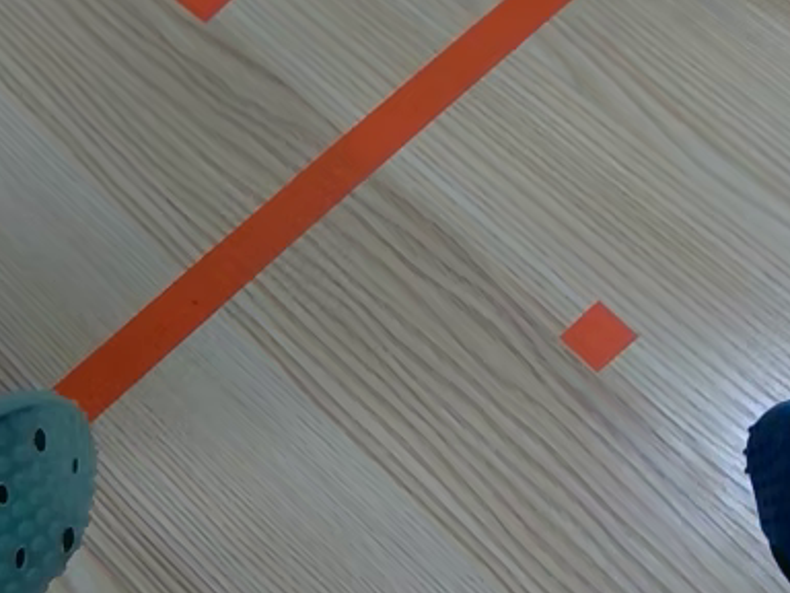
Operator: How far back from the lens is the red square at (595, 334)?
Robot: 28.4 cm
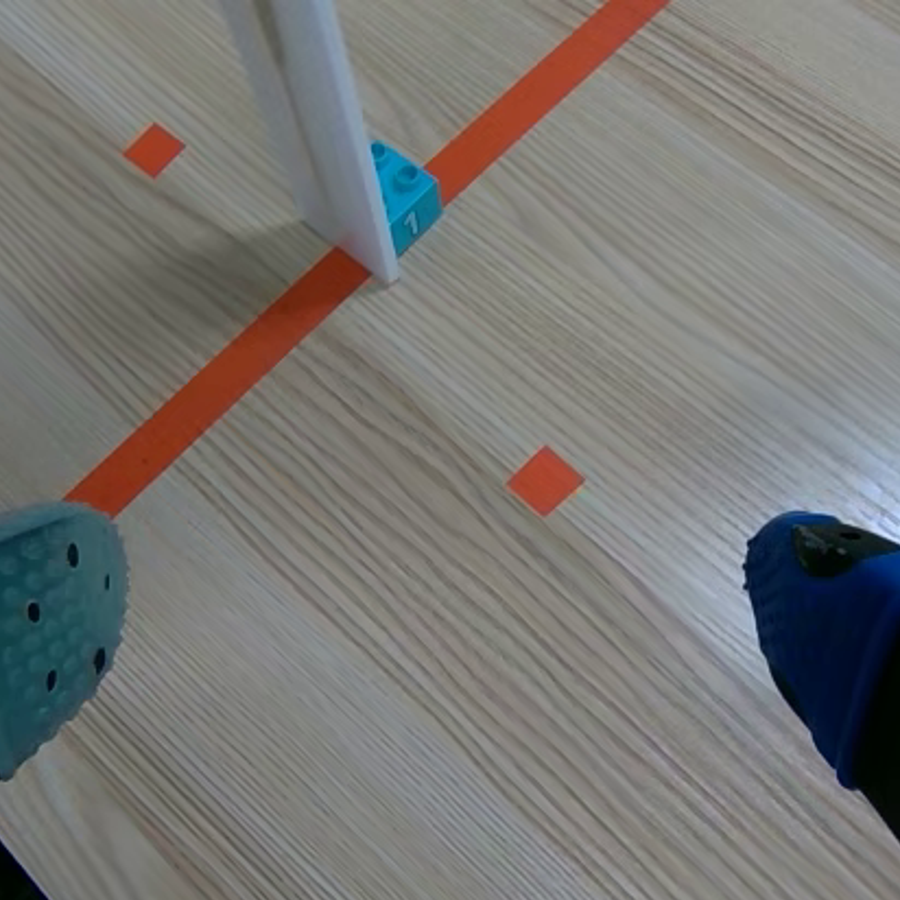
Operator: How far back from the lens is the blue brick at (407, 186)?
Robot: 31.8 cm
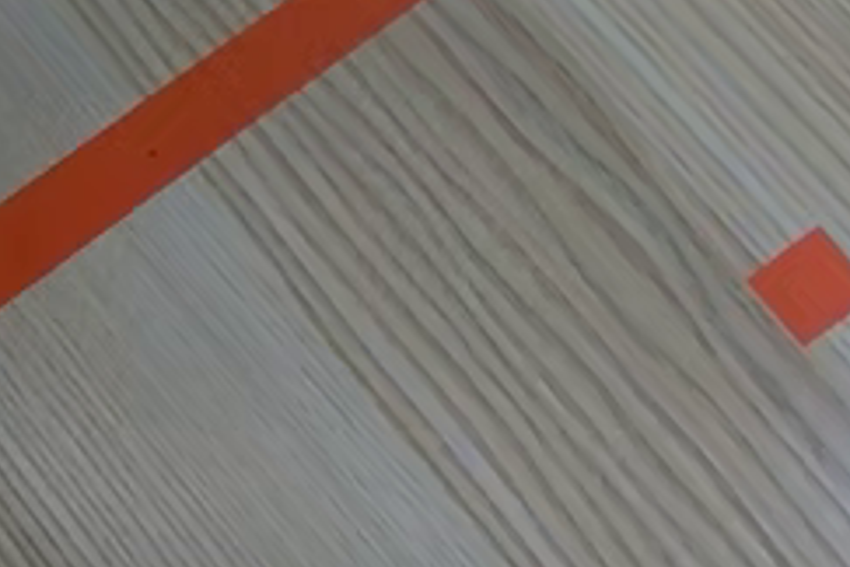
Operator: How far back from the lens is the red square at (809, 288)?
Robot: 28.9 cm
